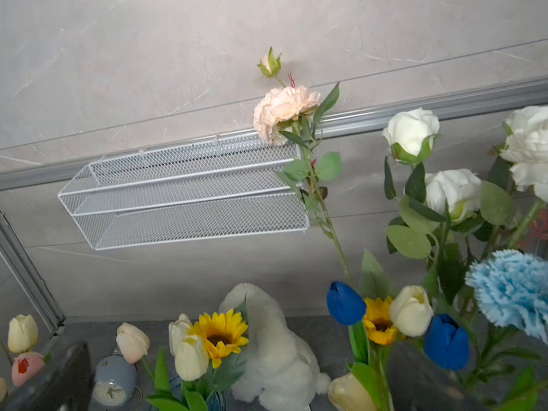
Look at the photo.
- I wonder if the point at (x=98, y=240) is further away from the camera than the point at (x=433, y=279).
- yes
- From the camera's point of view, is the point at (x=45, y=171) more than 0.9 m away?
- no
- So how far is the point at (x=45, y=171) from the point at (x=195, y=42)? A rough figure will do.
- 0.43 m
